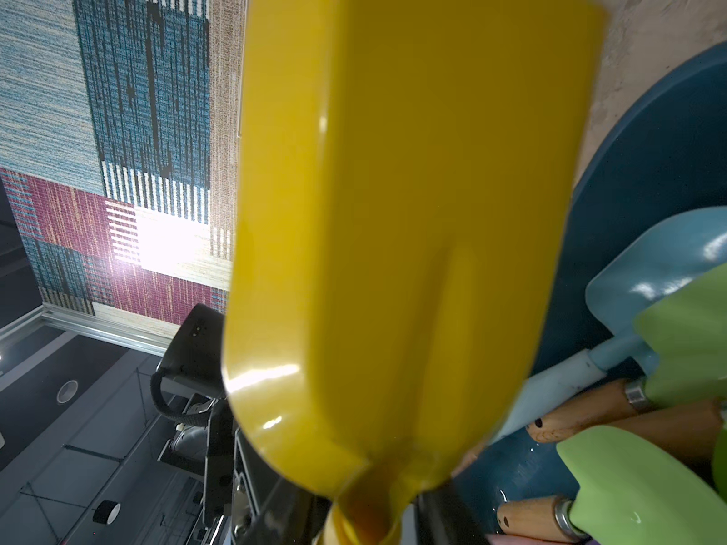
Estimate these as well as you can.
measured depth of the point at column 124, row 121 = 0.56 m.
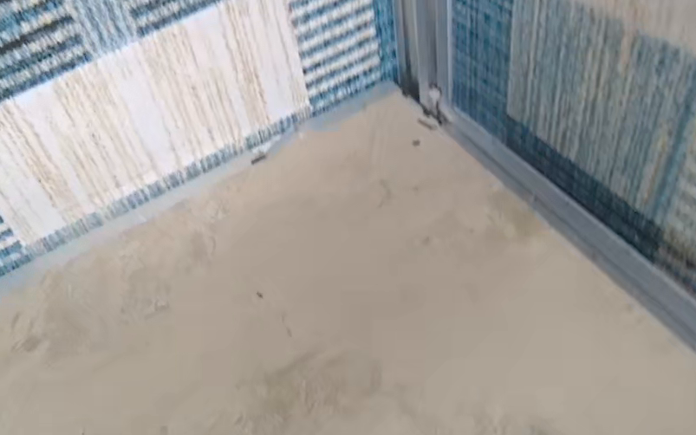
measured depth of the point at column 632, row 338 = 0.32 m.
